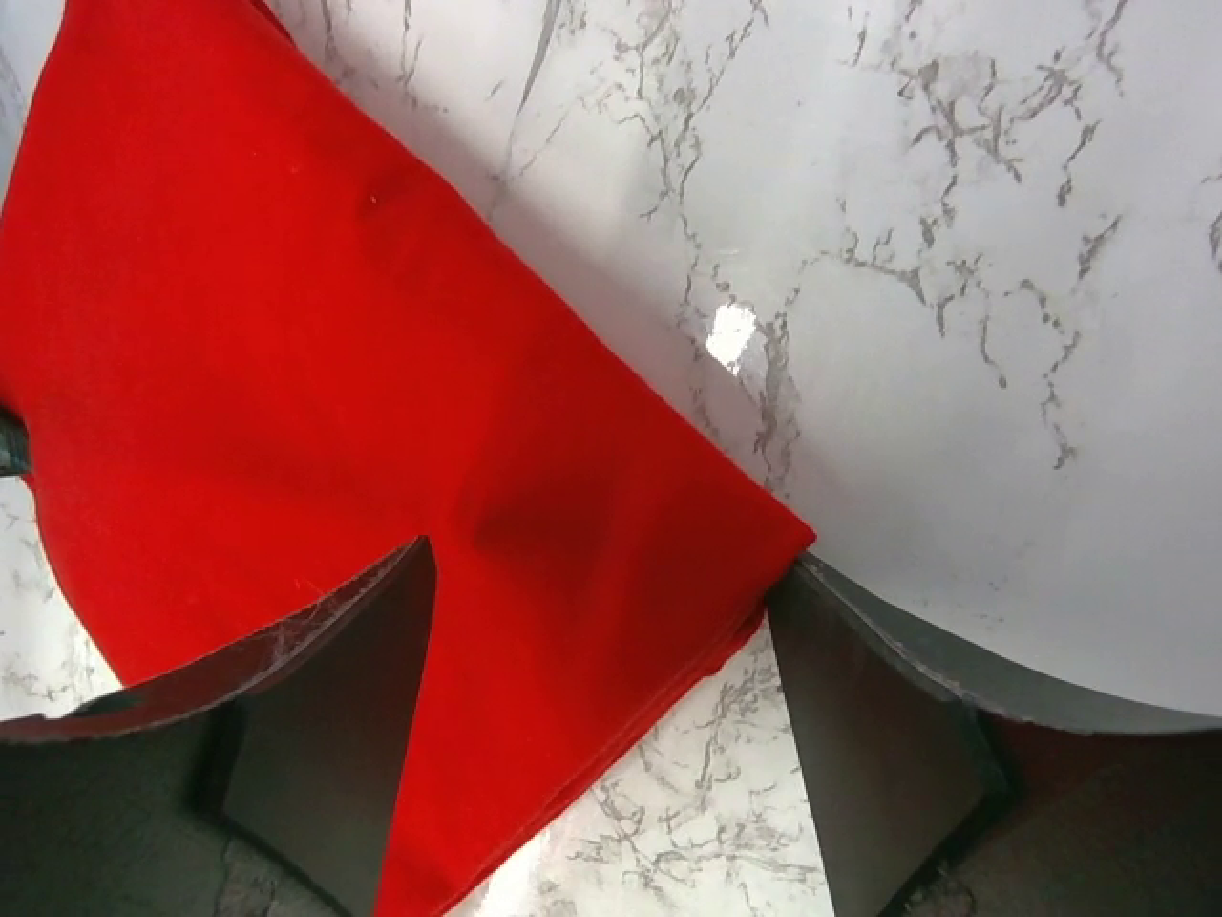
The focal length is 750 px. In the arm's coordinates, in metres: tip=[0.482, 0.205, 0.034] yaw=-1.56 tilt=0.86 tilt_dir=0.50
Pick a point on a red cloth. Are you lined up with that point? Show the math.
Red cloth: at (281, 367)
Going straight down, the gripper lands at: (602, 562)
Gap right in the picture ≈ -0.089 m
Gap up in the picture ≈ 0.039 m
Picture right, in the arm's axes = (cos(yaw), sin(yaw)) = (cos(-1.56), sin(-1.56)) = (0.011, -1.000)
Picture up, in the arm's axes = (-sin(yaw), cos(yaw)) = (1.000, 0.011)
Move = gap right × picture right + gap up × picture up = -0.089 × (0.011, -1.000) + 0.039 × (1.000, 0.011) = (0.038, 0.089) m
Target = tip + move = (0.482, 0.205) + (0.038, 0.089) = (0.520, 0.294) m
Distance to move = √(0.038² + 0.089²) = 0.097 m
Lined up (within 0.02 m)? 0.097 ≥ 0.02, so no
